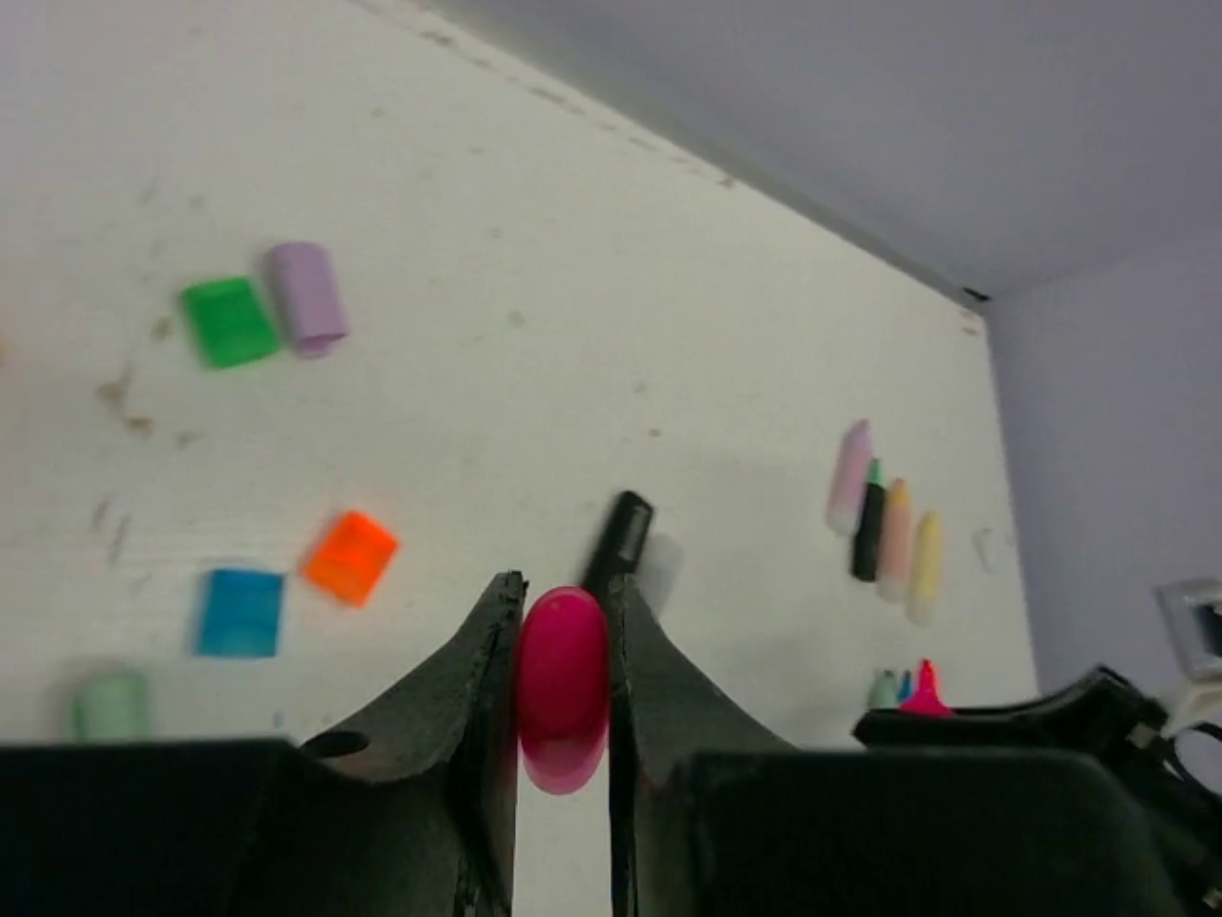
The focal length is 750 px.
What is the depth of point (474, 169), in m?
0.386
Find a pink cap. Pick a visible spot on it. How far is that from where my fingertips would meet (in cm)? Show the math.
Where the fingertips would meet: pixel (581, 587), depth: about 14.8 cm
Pink cap: pixel (562, 688), depth: about 11.6 cm
Ahead = object depth - fingertip depth = 11.6 - 14.8 = -3.2 cm
Right of the fingertips: about -0.1 cm
Down from the fingertips: about 1.0 cm
Total distance = sqrt(ahead^2 + right^2 + down^2) = sqrt((-3.2)^2 + (-0.1)^2 + 1.0^2) = 3.4 cm
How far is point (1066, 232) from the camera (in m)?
0.709
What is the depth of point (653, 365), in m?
0.451
